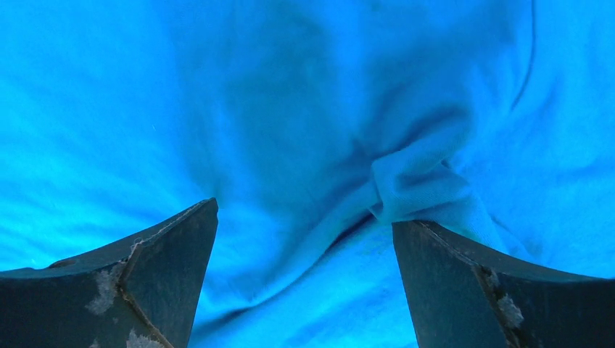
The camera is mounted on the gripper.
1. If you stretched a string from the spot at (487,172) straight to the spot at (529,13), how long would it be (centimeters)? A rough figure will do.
7
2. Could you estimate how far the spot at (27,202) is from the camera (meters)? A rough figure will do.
0.18
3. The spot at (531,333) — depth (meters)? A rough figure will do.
0.06
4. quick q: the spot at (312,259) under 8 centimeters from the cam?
no
